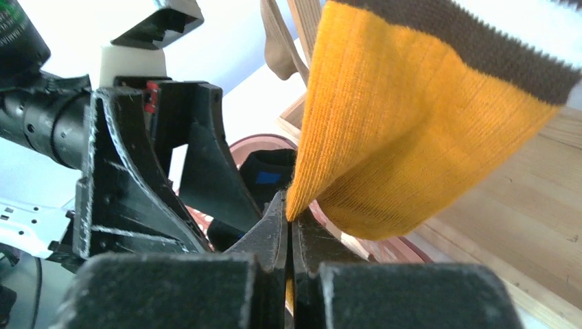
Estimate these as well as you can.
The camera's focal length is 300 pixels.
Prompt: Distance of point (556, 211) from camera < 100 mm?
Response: Nope.

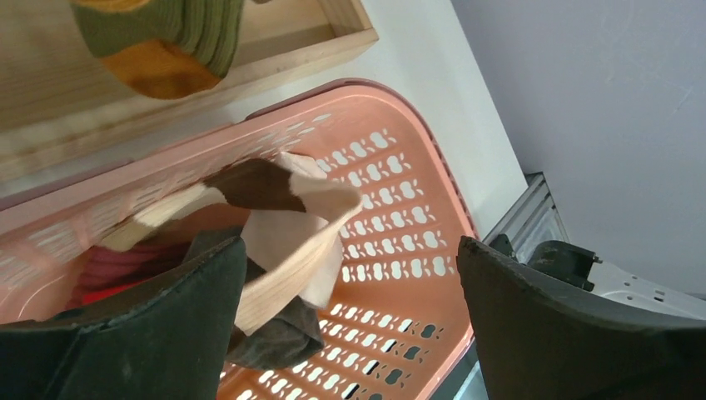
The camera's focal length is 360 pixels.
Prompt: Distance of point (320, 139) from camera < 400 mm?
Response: Yep.

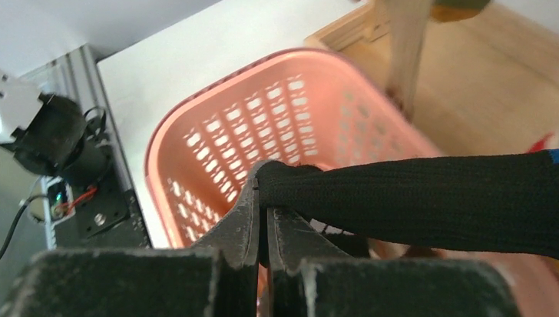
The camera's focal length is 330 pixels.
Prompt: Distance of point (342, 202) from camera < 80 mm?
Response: Nope.

